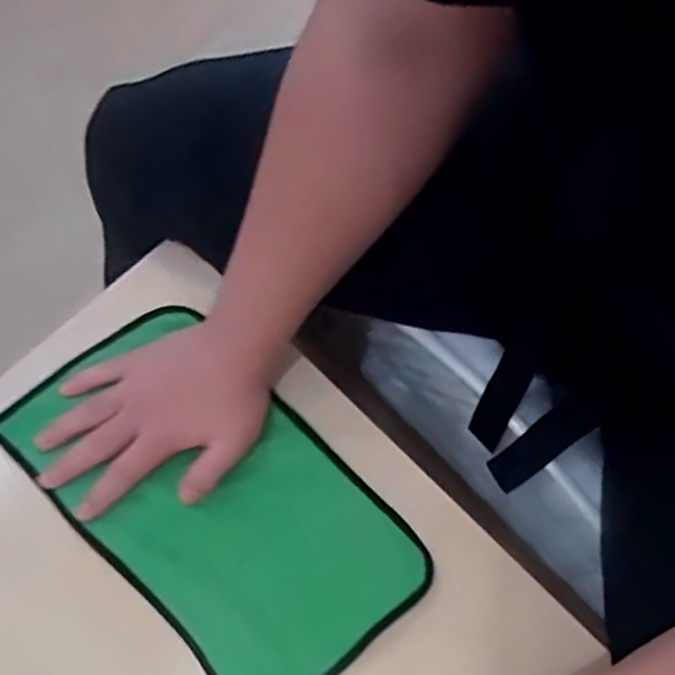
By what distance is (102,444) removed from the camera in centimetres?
53.8

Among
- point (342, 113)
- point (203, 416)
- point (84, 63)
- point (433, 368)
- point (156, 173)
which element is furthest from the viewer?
point (84, 63)

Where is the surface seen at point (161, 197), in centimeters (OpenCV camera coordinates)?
(-16.7, -12.9, 72.1)

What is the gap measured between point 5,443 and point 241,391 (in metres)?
0.192

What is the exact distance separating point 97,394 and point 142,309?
82 mm

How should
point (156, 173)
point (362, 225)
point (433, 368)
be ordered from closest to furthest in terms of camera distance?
point (362, 225) → point (433, 368) → point (156, 173)

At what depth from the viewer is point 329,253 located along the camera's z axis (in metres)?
0.469

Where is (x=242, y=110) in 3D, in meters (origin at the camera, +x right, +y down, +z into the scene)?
(-0.083, -0.199, 0.683)

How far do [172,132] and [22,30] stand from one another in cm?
112.1

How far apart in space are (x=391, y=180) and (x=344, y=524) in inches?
9.60

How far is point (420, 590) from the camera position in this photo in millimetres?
491

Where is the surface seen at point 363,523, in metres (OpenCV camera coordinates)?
(0.019, 0.139, 0.514)

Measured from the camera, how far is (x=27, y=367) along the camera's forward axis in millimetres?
578

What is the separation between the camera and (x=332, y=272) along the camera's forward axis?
0.483 metres

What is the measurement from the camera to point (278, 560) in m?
0.509

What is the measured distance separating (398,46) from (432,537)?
0.425 m

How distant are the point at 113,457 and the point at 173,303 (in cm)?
13.7

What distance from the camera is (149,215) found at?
73.2cm

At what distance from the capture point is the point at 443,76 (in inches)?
16.55

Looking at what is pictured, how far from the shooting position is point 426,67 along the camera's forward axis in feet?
1.357

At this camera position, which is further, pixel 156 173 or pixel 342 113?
pixel 156 173

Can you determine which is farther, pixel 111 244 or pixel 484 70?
pixel 111 244

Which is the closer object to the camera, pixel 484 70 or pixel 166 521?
pixel 484 70
